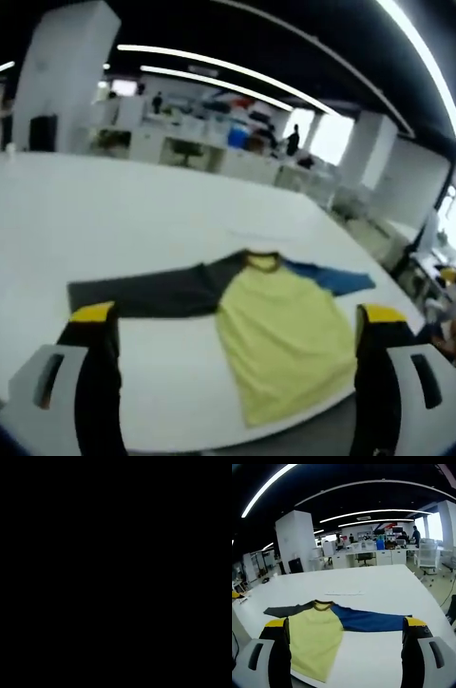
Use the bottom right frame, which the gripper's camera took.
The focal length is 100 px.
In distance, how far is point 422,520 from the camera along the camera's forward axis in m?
3.876

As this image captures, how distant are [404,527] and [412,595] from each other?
7076mm

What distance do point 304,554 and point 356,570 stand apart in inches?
98.60

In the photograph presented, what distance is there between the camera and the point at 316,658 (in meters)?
0.251

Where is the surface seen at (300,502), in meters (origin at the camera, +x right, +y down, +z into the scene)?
(-1.395, -2.313, 2.274)

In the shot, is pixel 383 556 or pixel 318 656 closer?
pixel 318 656

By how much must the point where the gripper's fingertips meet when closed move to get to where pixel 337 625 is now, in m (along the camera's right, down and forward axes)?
(-0.045, 0.166, 0.275)

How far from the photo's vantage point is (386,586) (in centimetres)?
65.2

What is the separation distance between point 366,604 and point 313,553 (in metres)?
2.682

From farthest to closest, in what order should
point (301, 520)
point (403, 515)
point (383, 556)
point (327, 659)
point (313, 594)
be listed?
point (403, 515), point (301, 520), point (383, 556), point (313, 594), point (327, 659)

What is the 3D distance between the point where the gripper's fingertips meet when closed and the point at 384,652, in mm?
264

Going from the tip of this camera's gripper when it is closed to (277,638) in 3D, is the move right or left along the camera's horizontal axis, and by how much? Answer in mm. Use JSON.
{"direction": "left", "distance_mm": 71}

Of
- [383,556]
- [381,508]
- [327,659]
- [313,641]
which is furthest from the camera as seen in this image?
[381,508]

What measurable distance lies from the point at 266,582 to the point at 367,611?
1.816 m

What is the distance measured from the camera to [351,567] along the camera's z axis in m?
3.038

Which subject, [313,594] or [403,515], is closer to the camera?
[313,594]

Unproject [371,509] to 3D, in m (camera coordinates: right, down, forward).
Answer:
(1.395, -3.392, 4.068)

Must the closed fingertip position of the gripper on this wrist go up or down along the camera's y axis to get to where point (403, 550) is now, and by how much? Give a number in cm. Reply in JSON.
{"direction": "up", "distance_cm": 69.4}

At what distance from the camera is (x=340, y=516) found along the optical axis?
4657mm

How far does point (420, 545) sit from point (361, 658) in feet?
6.931

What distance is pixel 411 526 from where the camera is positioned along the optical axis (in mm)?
5100

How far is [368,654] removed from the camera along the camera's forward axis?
0.826 feet

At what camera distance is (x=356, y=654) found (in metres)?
0.262

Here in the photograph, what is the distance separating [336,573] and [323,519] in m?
4.911

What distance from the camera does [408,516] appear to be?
481.3 cm

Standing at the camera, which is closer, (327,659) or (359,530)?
(327,659)

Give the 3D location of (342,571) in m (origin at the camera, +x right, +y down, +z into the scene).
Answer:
(-0.014, -0.046, 1.138)
